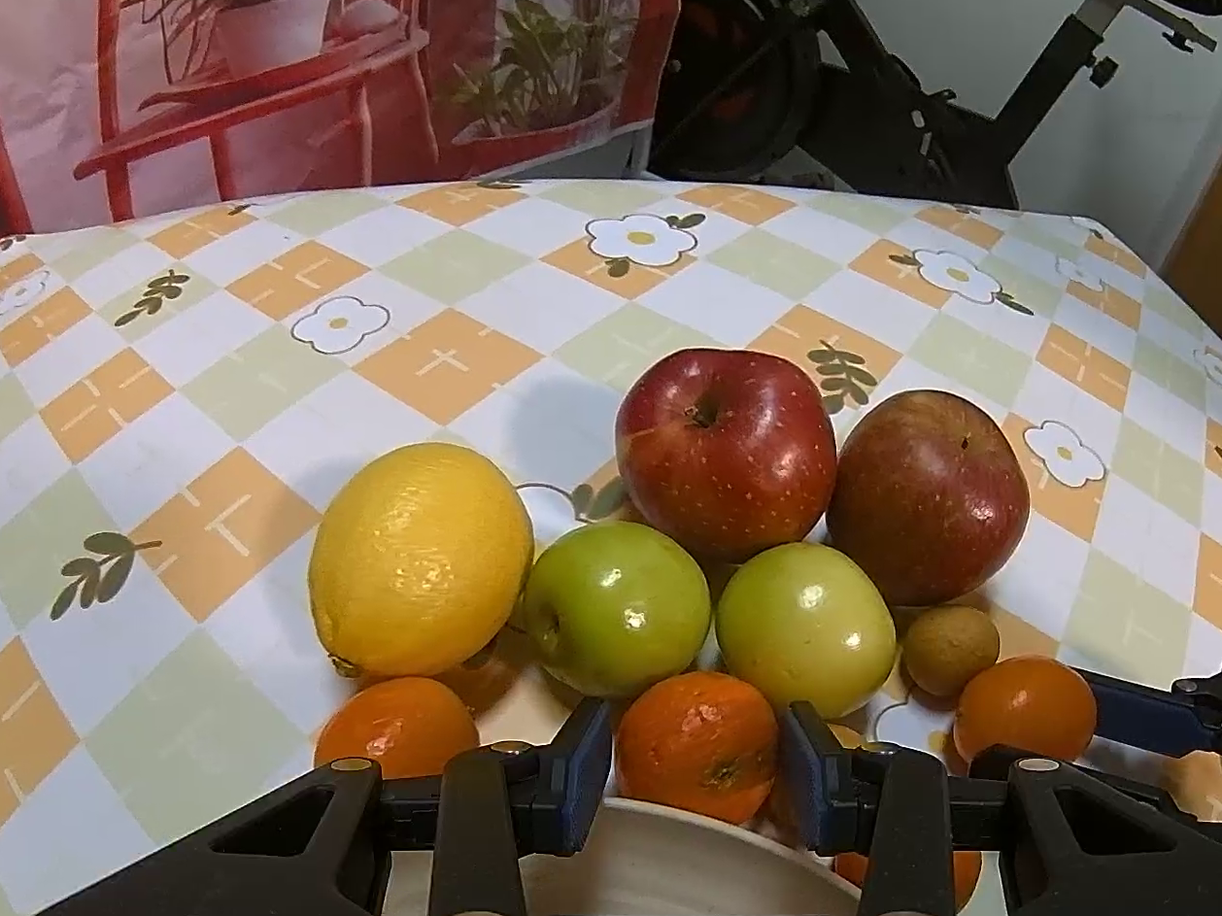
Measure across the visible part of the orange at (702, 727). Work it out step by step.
Real span ≈ 3.3 cm
Opposite edges: (682, 809), (717, 672)
Apparent span = √((717 - 682)² + (809 - 672)²) = 141 px
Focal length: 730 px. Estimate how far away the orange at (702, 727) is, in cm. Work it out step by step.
Distance from the camera = focal length · real span / apparent span = 730 · 3.3 / 141 = 17.1 cm
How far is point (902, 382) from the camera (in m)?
0.303
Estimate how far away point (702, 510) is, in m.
0.190
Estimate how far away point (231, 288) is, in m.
0.283
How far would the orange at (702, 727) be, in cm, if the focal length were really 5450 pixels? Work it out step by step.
Distance from the camera = focal length · real span / apparent span = 5450 · 3.3 / 141 = 127.6 cm
